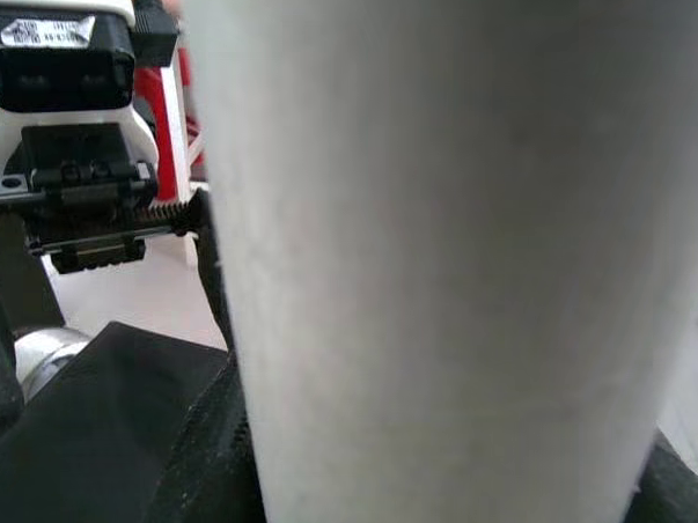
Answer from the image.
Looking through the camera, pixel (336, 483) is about 6.3 centimeters away.
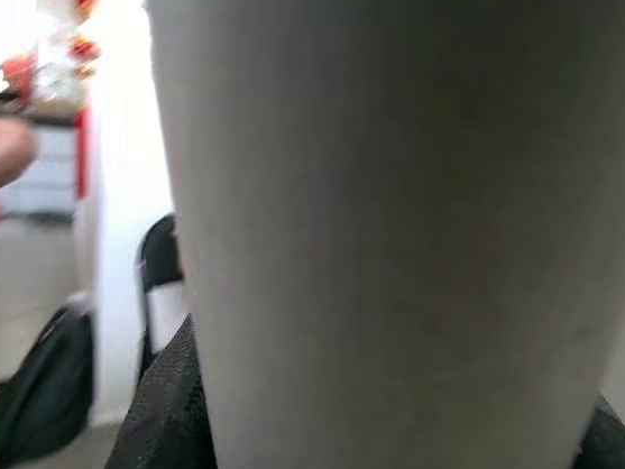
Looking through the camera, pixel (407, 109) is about 4.4 centimeters away.
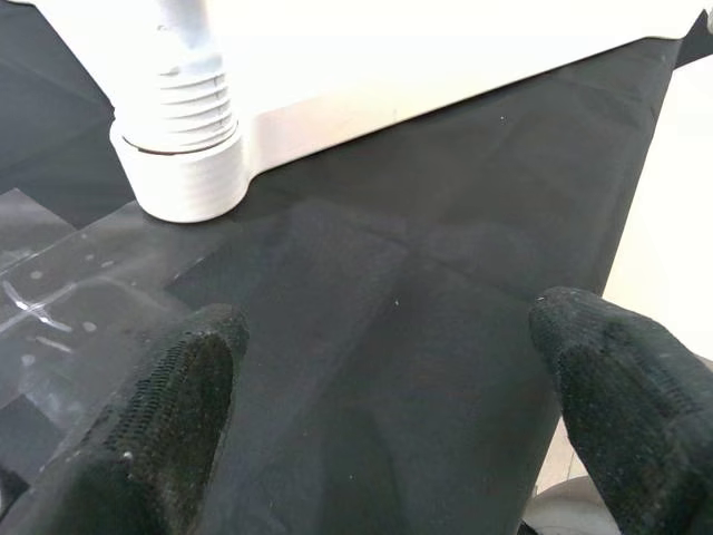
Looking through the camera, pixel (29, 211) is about 21.3 centimeters away.
